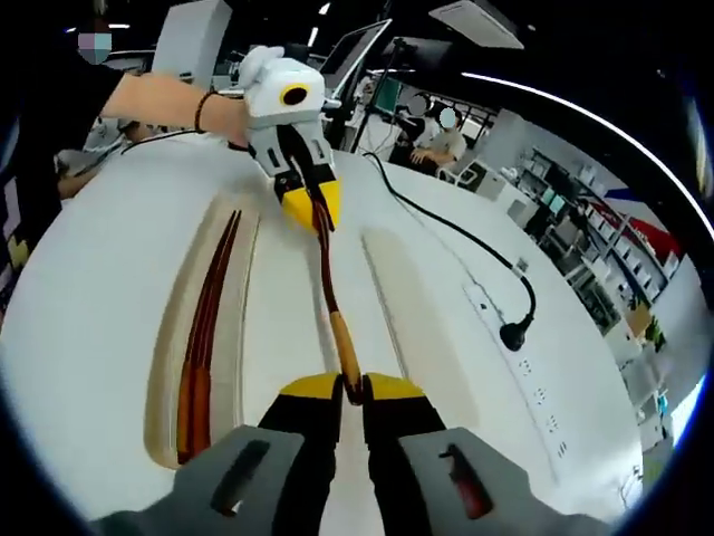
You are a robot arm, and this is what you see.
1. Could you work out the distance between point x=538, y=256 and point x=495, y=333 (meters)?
0.517 m
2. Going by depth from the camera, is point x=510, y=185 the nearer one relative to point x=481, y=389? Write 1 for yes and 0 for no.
0
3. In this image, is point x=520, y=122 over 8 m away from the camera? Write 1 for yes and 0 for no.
0
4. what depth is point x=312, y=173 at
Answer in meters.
0.211 m
